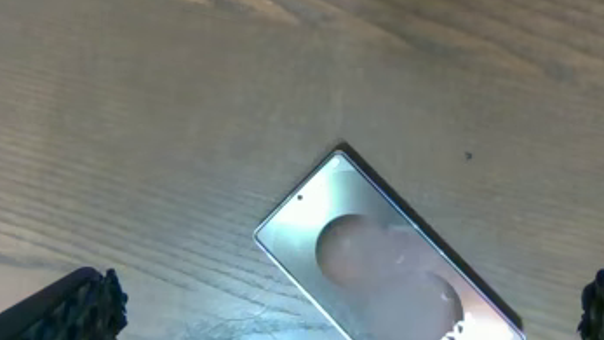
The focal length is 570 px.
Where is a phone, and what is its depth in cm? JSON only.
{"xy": [347, 241], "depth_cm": 35.0}
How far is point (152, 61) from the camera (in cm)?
36.8
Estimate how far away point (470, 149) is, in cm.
35.8
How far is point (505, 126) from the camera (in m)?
0.359
